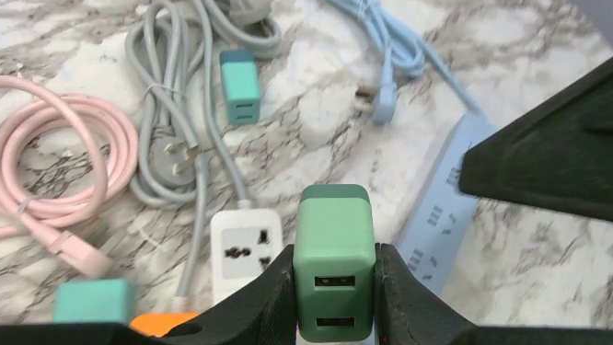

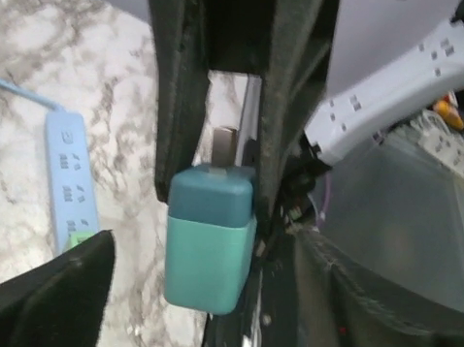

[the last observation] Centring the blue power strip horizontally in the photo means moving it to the right.
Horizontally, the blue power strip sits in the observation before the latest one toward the right.
